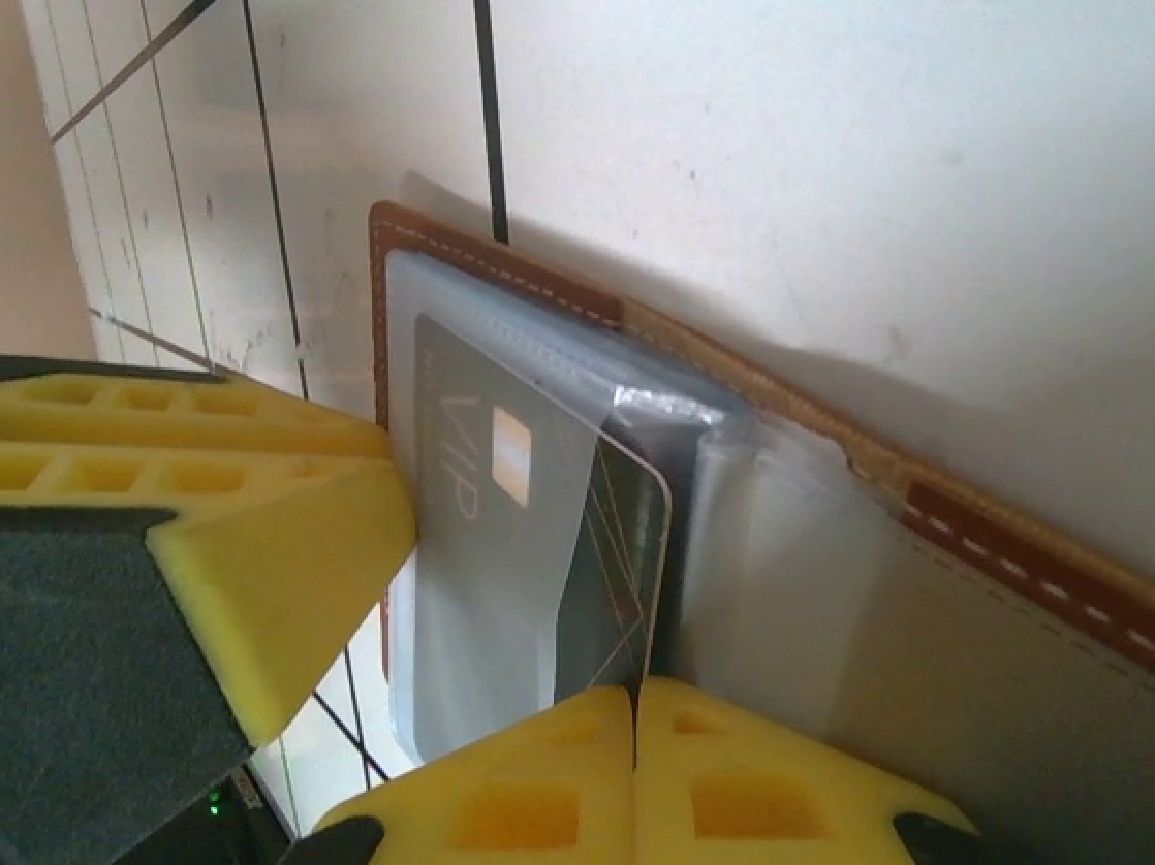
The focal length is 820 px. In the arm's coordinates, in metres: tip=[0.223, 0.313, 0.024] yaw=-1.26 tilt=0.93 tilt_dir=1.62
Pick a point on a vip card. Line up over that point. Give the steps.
Vip card: pixel (575, 564)
Where the gripper would land: (704, 696)
Gap right in the image ~ -0.013 m
Gap up in the image ~ 0.017 m
Image right, in the arm's axes = (cos(yaw), sin(yaw)) = (cos(-1.26), sin(-1.26)) = (0.306, -0.952)
Image up, in the arm's axes = (-sin(yaw), cos(yaw)) = (0.952, 0.306)
Move = gap right * image right + gap up * image up = -0.013 * (0.306, -0.952) + 0.017 * (0.952, 0.306) = (0.012, 0.018) m
Target = tip + move = (0.223, 0.313) + (0.012, 0.018) = (0.235, 0.331) m
Length of the move = sqrt(0.012**2 + 0.018**2) = 0.022 m
Lined up already (within 0.02 m)? 0.022 >= 0.02, so no
